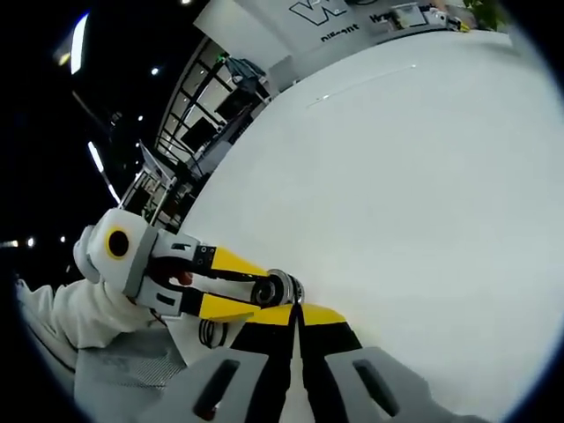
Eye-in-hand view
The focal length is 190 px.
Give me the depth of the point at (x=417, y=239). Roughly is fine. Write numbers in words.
Ten centimetres
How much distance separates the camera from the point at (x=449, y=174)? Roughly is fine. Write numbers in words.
Ten centimetres
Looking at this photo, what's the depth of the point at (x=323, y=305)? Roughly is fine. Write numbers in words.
Twelve centimetres
